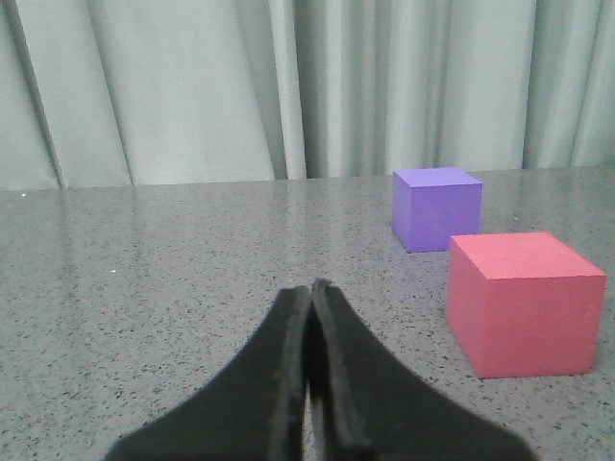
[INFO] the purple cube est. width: 0.080 metres
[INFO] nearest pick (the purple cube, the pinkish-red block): the pinkish-red block
